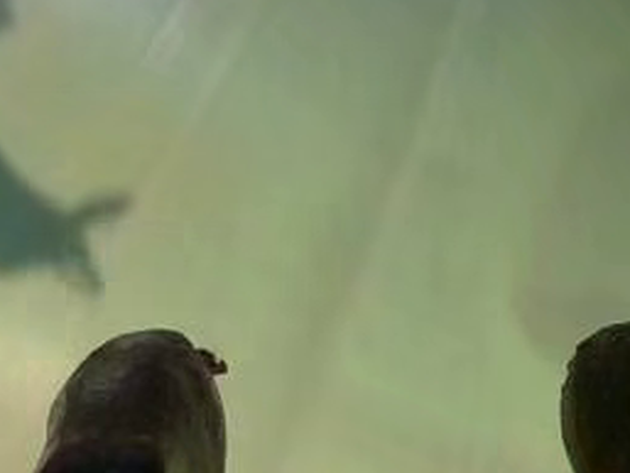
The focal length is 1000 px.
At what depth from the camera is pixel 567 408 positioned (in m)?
0.10

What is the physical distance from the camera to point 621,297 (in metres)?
0.33

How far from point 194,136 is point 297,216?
0.142 feet

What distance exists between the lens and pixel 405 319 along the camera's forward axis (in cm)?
29.5

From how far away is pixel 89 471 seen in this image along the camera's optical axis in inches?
2.73

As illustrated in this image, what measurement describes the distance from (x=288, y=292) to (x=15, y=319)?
0.08m

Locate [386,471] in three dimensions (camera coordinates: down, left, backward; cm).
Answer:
(6.3, -1.9, -25.6)

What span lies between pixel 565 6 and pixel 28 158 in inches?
10.74

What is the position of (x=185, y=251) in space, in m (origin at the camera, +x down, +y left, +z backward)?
(0.005, 0.038, -0.284)

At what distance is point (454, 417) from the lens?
275mm

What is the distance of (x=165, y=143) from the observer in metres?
0.31

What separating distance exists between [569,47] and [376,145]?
0.14 m

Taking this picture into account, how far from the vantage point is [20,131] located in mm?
295

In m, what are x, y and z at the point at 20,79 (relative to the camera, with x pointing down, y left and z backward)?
(-0.048, 0.092, -0.309)

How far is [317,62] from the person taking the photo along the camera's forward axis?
36.6 cm

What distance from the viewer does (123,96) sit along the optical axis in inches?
12.56
